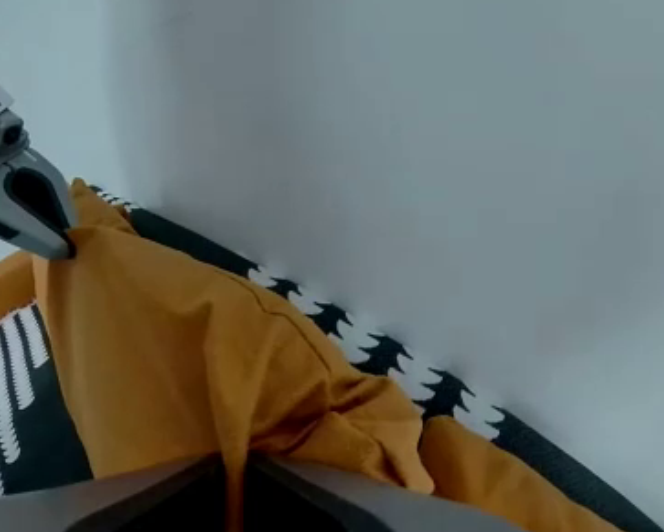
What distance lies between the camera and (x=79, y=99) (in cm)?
43.2

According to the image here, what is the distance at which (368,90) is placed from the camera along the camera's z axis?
0.222m

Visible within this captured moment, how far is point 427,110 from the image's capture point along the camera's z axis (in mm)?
211

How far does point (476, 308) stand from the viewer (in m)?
0.239

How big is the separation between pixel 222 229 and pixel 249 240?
51 mm

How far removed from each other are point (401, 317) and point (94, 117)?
69.5cm

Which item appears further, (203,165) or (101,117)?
(101,117)

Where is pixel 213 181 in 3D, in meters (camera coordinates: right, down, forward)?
(-0.152, -0.119, 0.347)

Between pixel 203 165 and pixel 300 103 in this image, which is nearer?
pixel 300 103

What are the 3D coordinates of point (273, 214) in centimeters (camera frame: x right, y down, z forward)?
(-6.6, -6.1, 32.0)

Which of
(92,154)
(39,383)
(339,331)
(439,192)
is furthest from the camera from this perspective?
(92,154)

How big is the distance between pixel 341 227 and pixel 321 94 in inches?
4.85

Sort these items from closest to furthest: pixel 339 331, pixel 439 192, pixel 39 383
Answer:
1. pixel 439 192
2. pixel 339 331
3. pixel 39 383

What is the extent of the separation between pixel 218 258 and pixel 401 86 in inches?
11.10

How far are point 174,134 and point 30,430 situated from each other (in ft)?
1.983

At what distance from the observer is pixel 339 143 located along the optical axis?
249 millimetres

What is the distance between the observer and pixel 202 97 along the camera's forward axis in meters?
0.303

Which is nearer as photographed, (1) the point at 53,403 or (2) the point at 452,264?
(2) the point at 452,264

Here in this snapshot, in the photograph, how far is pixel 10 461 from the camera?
0.596 ft

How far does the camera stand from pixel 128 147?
1.355 feet

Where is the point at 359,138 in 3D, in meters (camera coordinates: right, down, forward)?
(0.026, -0.108, 0.239)

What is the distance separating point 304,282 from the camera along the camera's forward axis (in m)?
0.321

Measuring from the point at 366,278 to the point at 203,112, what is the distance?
283 millimetres
